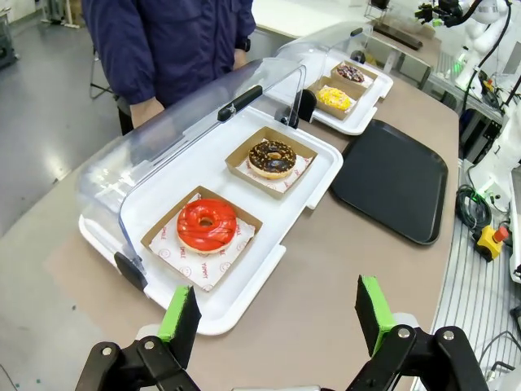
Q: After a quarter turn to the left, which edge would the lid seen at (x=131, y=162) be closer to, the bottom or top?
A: Bottom
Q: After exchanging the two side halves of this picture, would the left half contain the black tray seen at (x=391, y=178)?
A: Yes
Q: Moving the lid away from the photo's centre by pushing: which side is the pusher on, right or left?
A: Right
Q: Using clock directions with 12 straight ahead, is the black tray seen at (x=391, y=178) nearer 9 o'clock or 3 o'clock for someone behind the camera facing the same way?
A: 3 o'clock
